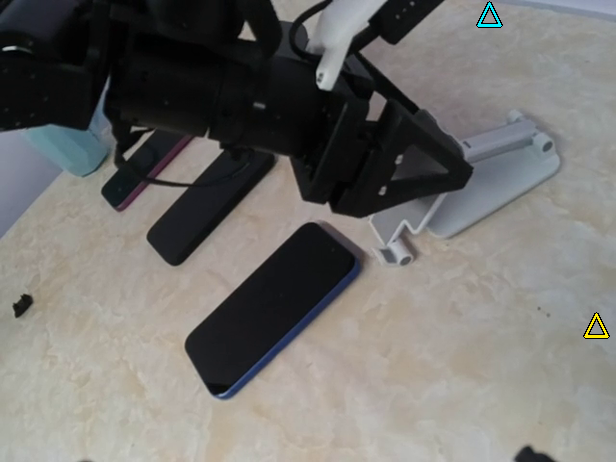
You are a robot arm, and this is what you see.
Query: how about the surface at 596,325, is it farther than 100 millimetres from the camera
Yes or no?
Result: Yes.
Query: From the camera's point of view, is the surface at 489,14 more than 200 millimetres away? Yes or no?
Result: Yes.
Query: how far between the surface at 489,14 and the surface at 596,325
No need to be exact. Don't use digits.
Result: Three hundred fifty millimetres.
